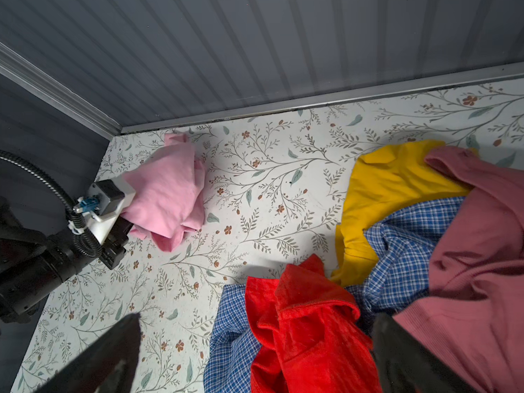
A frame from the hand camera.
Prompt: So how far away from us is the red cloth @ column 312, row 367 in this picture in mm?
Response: 216

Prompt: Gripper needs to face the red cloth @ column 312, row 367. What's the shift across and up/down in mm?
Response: right: 53, down: 145

